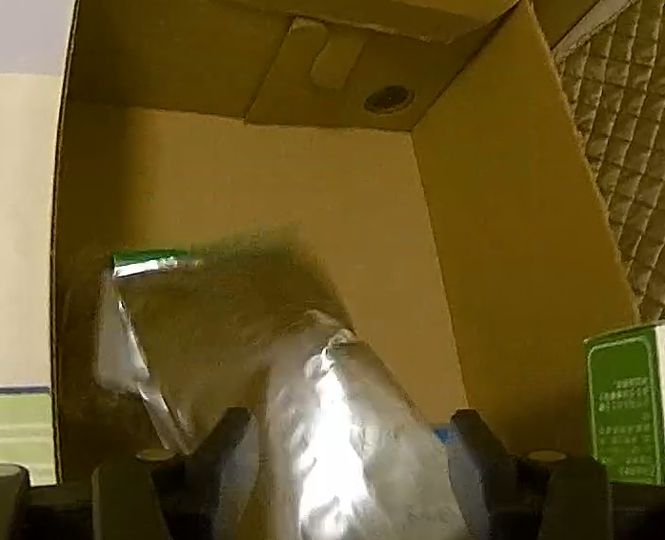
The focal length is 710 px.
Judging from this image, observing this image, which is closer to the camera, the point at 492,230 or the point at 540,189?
the point at 540,189

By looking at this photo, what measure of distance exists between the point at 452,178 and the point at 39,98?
229 mm

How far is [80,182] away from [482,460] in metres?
0.277

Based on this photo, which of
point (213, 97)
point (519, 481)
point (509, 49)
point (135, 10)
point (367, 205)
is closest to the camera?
point (519, 481)

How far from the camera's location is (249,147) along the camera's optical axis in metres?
0.383

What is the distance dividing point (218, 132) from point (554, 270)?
7.54 inches

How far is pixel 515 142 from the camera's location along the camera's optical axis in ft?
1.099

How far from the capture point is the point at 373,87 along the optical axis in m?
0.378

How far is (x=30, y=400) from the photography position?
0.288 meters

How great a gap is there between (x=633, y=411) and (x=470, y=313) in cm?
20.1

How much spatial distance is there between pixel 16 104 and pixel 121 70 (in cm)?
6.2

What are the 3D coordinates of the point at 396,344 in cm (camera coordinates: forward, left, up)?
(37.2, -3.4, -3.9)

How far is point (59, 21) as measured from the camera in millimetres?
371

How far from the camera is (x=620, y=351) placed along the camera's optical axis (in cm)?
17.8

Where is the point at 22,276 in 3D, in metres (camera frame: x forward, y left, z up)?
(0.308, 0.144, -0.004)

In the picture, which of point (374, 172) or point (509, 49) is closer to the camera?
point (509, 49)

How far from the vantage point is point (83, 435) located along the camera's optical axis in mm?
280

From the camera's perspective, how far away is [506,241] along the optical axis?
34.2cm

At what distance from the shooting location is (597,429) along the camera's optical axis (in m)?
0.185

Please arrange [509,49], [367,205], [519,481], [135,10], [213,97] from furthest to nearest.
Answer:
[367,205] > [213,97] > [509,49] > [135,10] > [519,481]

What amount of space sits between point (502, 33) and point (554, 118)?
6.3cm

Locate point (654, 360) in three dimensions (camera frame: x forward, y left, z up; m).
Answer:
(0.168, -0.082, -0.024)
